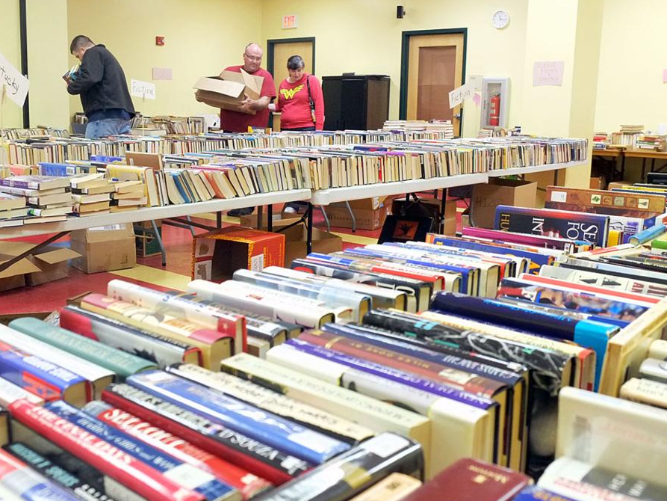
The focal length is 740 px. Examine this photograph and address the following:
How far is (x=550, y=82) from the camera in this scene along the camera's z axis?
6.38 m

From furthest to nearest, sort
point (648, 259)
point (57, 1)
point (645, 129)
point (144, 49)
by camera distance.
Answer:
point (144, 49), point (645, 129), point (57, 1), point (648, 259)

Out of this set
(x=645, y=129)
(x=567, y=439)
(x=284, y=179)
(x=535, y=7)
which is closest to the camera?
(x=567, y=439)

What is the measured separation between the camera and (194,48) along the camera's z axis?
11.8m

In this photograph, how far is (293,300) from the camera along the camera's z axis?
1.30 meters

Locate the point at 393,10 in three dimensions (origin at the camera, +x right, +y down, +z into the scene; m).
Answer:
(0.91, -3.65, 11.26)

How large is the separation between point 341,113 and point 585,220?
29.8 feet

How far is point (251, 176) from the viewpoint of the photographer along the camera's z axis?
396 cm

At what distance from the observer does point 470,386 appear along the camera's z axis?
0.93m

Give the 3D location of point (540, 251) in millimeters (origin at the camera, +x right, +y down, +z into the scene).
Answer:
(527, 3, 1873)

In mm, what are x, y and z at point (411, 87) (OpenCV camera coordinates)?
(1195, -2509, 11341)

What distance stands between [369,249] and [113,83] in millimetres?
4843

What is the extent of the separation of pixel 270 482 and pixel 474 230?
1.51m

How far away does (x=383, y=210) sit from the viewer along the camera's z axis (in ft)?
24.0

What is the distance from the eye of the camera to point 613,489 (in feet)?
2.72

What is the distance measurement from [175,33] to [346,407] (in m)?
11.5

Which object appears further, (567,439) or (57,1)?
(57,1)

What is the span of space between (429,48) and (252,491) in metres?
11.0

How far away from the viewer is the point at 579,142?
6361 millimetres

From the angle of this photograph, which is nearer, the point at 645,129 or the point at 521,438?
the point at 521,438

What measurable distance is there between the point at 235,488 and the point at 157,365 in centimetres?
38

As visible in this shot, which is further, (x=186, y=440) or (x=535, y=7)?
(x=535, y=7)

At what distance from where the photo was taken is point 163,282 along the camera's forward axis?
4909mm
